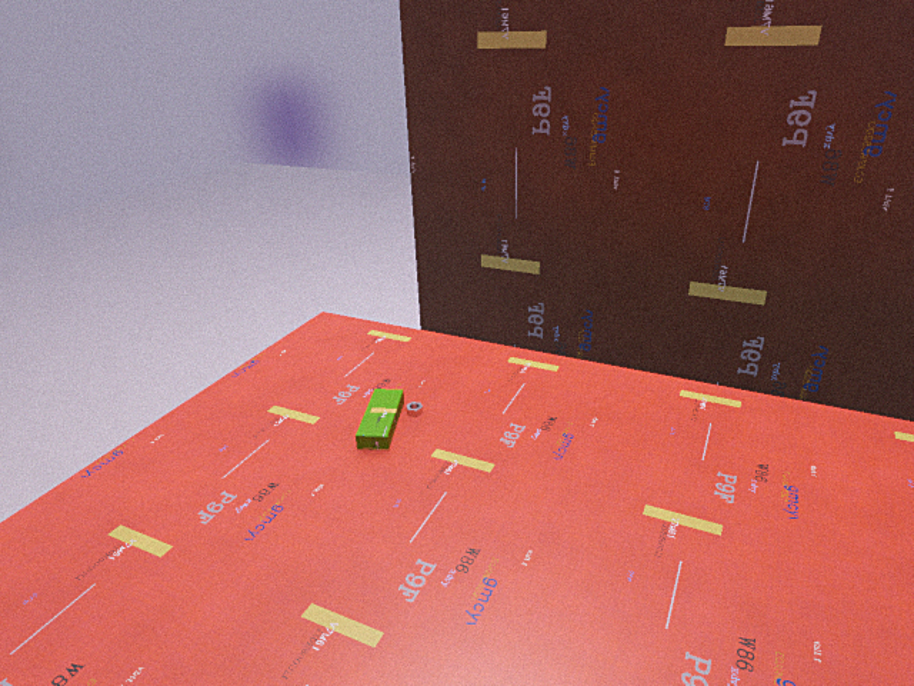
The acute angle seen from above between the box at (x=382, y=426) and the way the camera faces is 7°.
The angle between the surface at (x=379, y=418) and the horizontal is 0°.
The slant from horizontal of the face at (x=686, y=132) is 90°.
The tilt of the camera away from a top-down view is 62°.
